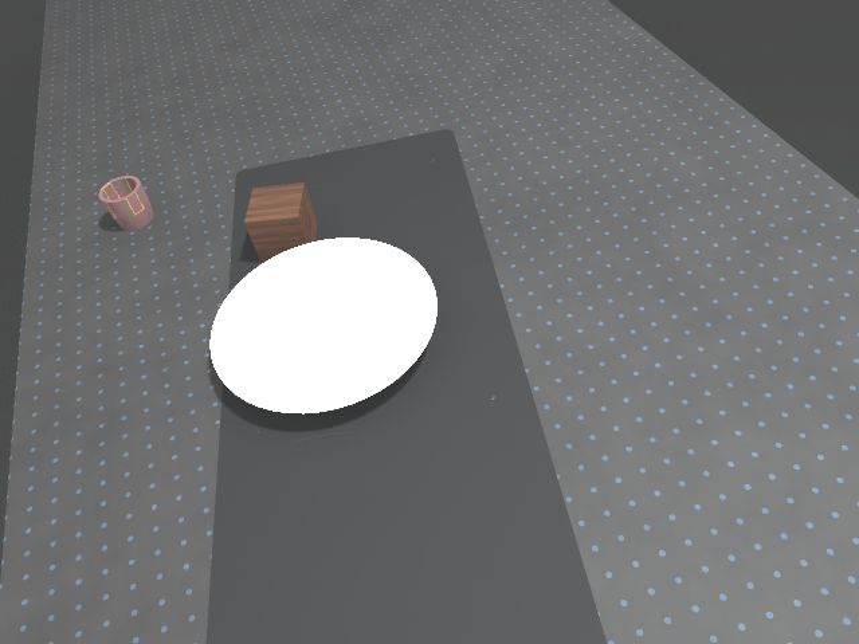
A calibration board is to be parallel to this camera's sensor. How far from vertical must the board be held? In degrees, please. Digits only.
48

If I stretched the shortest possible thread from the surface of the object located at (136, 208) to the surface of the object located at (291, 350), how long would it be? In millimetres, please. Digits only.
190

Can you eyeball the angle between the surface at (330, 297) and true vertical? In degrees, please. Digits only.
90

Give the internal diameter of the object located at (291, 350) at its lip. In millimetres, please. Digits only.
199

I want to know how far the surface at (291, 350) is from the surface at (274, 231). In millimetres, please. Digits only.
130

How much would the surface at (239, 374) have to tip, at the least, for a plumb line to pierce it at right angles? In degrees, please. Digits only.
34

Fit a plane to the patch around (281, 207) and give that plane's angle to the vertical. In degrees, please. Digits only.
90

